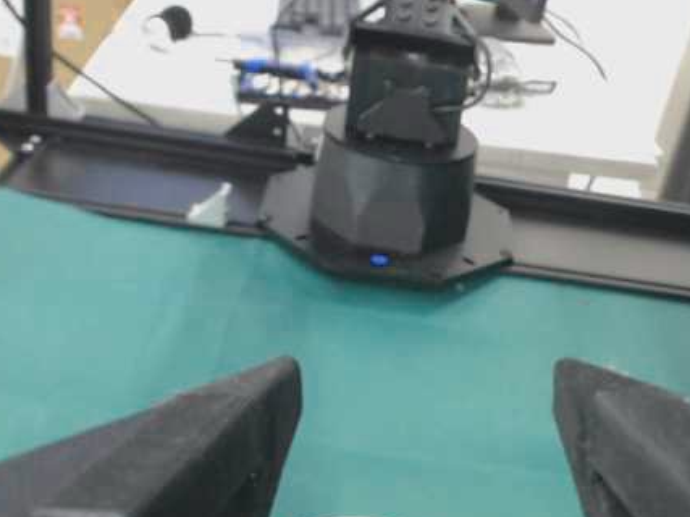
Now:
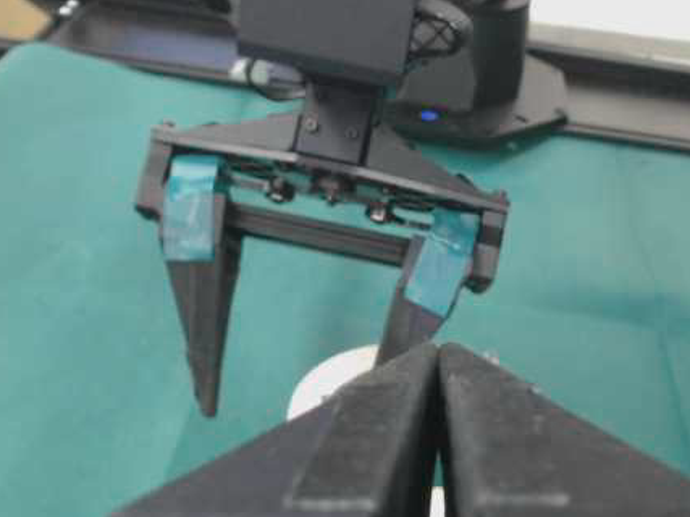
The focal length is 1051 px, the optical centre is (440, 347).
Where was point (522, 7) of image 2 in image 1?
[470, 156]
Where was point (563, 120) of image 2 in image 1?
[508, 261]
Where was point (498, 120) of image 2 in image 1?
[446, 262]
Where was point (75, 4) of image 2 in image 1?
[37, 140]
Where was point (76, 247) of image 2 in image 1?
[32, 407]
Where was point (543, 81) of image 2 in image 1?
[490, 221]
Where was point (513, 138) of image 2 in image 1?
[460, 280]
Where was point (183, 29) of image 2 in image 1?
[142, 167]
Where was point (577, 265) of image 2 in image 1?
[520, 415]
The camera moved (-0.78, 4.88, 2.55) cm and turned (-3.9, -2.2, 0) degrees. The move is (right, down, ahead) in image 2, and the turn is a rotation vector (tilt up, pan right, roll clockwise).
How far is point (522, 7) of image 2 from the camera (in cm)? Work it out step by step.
In image 1: (470, 156)
Lens distortion: small
Without the rotation = (470, 156) rotated by (3.9, 2.2, 0) degrees = (511, 81)
Parallax in y = 81 - 7 = 74 px
Pixels from centre = 81 - 347 = -266 px
Depth = (focal length * move down - pixels from centre * move ahead) / parallax = (1051 * 4.88 - (-266) * 2.55) / 74 = (5128.88 - (-678.3)) / 74 = 5807.18 / 74 = 78.5 cm
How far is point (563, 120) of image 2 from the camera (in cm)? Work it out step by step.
In image 1: (508, 261)
Lens distortion: small
Without the rotation = (508, 261) rotated by (3.9, 2.2, 0) degrees = (549, 188)
Parallax in y = 188 - 120 = 68 px
Pixels from centre = 188 - 347 = -159 px
Depth = (focal length * move down - pixels from centre * move ahead) / parallax = (1051 * 4.88 - (-159) * 2.55) / 68 = (5128.88 - (-405.45)) / 68 = 5534.33 / 68 = 81.4 cm
